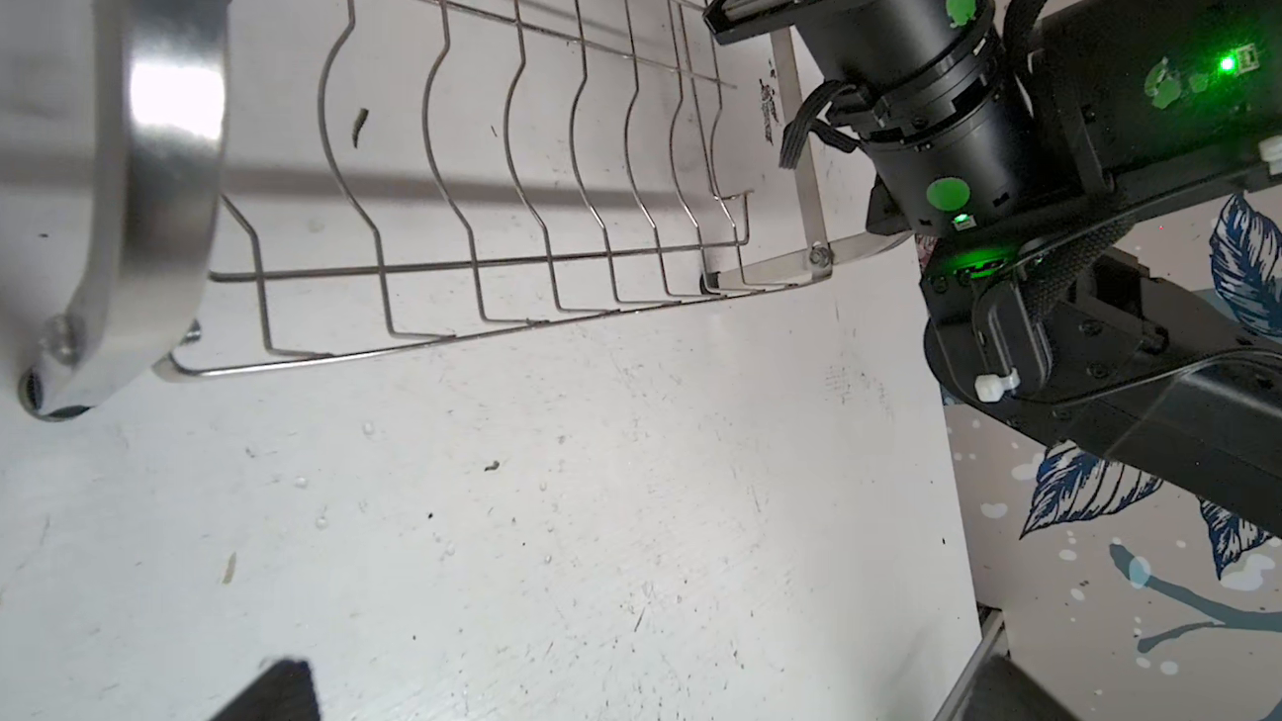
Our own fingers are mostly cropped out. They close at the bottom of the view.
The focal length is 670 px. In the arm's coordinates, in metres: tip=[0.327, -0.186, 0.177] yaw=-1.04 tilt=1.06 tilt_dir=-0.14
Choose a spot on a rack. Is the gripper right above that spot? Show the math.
Rack: pixel (538, 133)
Spot straight below the gripper: (220, 604)
Error right in the image ≈ 0.104 m
Error up in the image ≈ 0.187 m
Image right, in the arm's axes = (cos(yaw), sin(yaw)) = (cos(-1.04), sin(-1.04)) = (0.506, -0.862)
Image up, in the arm's axes = (-sin(yaw), cos(yaw)) = (0.862, 0.506)
Move = error right · image right + error up · image up = 0.104 · (0.506, -0.862) + 0.187 · (0.862, 0.506) = (0.214, 0.005) m
Target = tip + move = (0.327, -0.186) + (0.214, 0.005) = (0.541, -0.181) m
Length of the move = √(0.214² + 0.005²) = 0.214 m
Lined up (within 0.02 m)? 0.214 ≥ 0.02, so no
